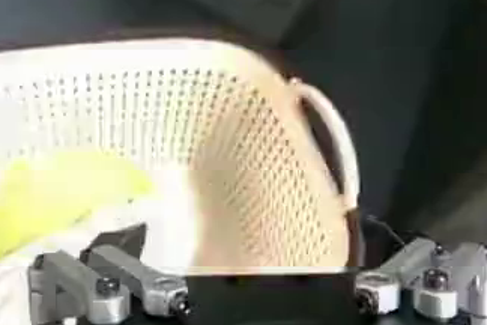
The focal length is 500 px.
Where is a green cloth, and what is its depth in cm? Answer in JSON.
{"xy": [0, 206], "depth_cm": 44.3}
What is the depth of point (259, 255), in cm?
52.5
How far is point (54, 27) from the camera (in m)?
0.735
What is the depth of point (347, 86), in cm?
75.8
